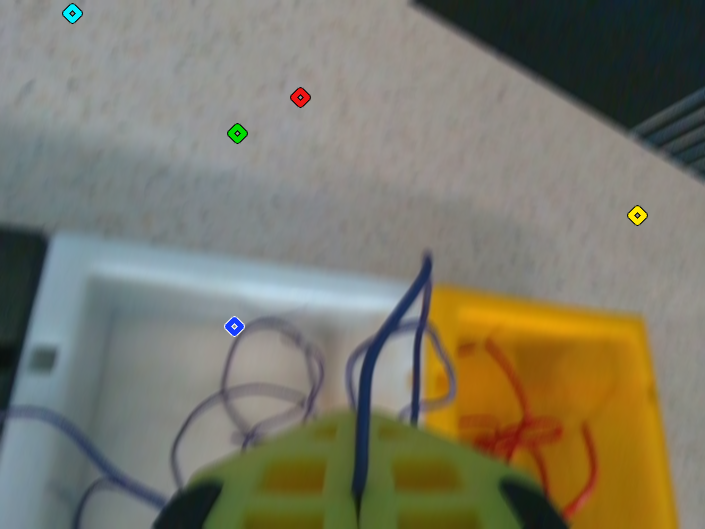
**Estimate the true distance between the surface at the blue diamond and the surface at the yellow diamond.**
32.5 cm.

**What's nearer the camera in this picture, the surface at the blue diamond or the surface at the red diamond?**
The surface at the blue diamond.

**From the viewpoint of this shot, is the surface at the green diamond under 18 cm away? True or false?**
False.

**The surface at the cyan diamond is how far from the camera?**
21.9 cm.

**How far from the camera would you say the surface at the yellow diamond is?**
35.2 cm.

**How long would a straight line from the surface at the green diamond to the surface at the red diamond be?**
4.6 cm.

